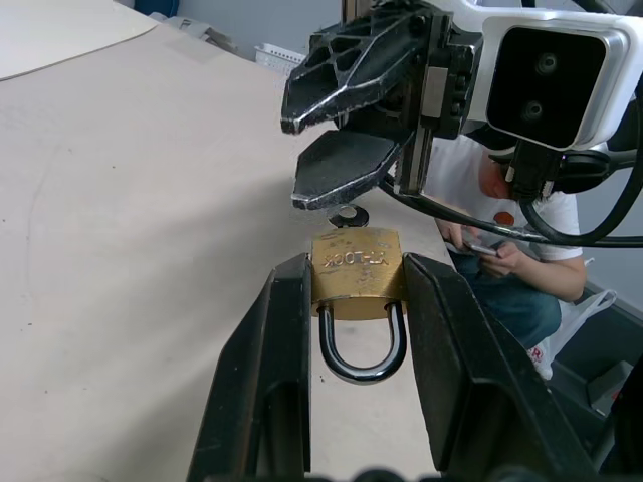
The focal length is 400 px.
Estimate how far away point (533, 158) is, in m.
0.179
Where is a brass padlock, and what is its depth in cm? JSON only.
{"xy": [358, 276], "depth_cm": 9.8}
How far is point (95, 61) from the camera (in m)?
0.385
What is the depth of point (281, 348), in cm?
6.8
